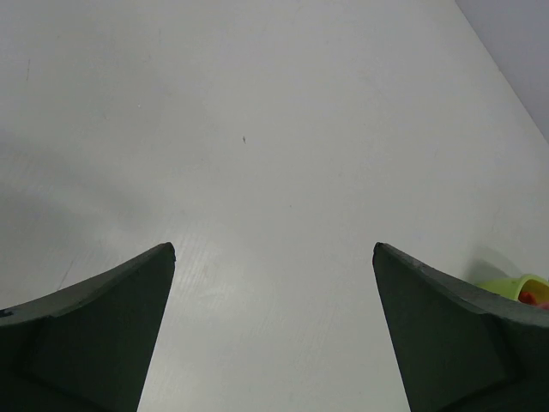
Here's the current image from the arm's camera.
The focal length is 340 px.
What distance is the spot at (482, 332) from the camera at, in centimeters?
6.9 cm.

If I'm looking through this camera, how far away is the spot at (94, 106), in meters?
0.273 m.

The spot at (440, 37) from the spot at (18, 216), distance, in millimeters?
616 mm.

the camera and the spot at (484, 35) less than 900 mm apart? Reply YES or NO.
YES.

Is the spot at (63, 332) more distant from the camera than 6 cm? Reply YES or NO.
YES.

